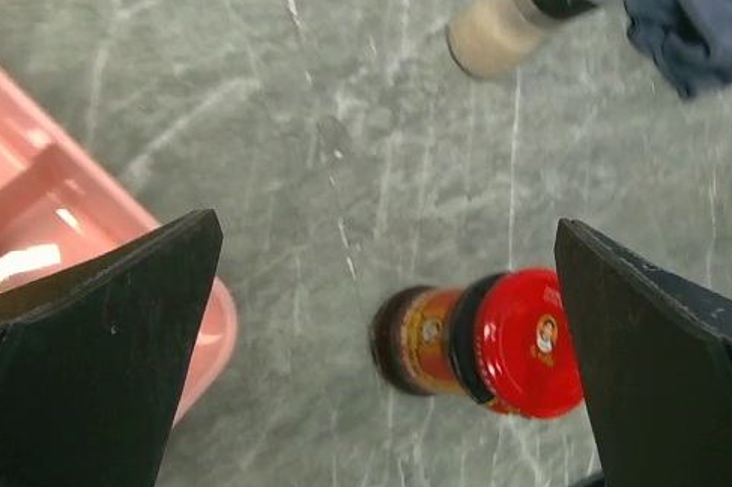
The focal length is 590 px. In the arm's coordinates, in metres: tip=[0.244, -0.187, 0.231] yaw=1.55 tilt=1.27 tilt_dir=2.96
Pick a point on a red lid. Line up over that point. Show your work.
Red lid: pixel (523, 343)
Going straight down, the gripper lands at: (218, 303)
Gap right in the picture ≈ 0.106 m
Gap up in the picture ≈ -0.023 m
Picture right, in the arm's axes = (cos(yaw), sin(yaw)) = (cos(1.55), sin(1.55)) = (0.021, 1.000)
Picture up, in the arm's axes = (-sin(yaw), cos(yaw)) = (-1.000, 0.021)
Move = gap right × picture right + gap up × picture up = 0.106 × (0.021, 1.000) + (-0.023) × (-1.000, 0.021) = (0.025, 0.106) m
Target = tip + move = (0.244, -0.187) + (0.025, 0.106) = (0.269, -0.081) m
Length of the move = √(0.025² + 0.106²) = 0.109 m
Lined up before the move (within 0.02 m)? 0.109 ≥ 0.02, so no
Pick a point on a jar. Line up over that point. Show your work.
Jar: pixel (490, 343)
Going straight down, the gripper lands at: (218, 303)
Gap right in the picture ≈ 0.091 m
Gap up in the picture ≈ -0.023 m
Picture right, in the arm's axes = (cos(yaw), sin(yaw)) = (cos(1.55), sin(1.55)) = (0.021, 1.000)
Picture up, in the arm's axes = (-sin(yaw), cos(yaw)) = (-1.000, 0.021)
Move = gap right × picture right + gap up × picture up = 0.091 × (0.021, 1.000) + (-0.023) × (-1.000, 0.021) = (0.025, 0.091) m
Target = tip + move = (0.244, -0.187) + (0.025, 0.091) = (0.269, -0.096) m
Length of the move = √(0.025² + 0.091²) = 0.094 m
Lined up before the move (within 0.02 m)? 0.094 ≥ 0.02, so no
